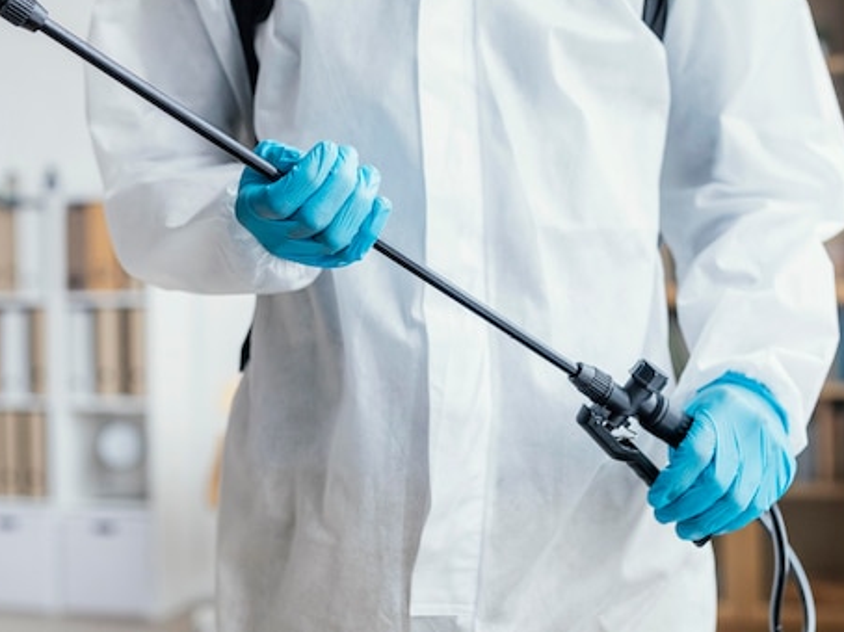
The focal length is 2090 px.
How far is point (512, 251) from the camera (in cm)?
219.4
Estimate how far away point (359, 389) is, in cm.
218.5
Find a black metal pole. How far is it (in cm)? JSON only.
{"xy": [196, 123], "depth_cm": 190.6}
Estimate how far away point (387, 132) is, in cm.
222.1
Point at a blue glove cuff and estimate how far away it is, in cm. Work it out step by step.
Location: (753, 389)
Endpoints: (720, 376), (787, 413)
Size in pixels = √((787 − 720)² + (413 − 376)²) = 77 px
Actual size ≈ 8.1 cm
Depth = focal length × actual size / size in pixels = 2090 × 8.1 / 77 = 219.9 cm
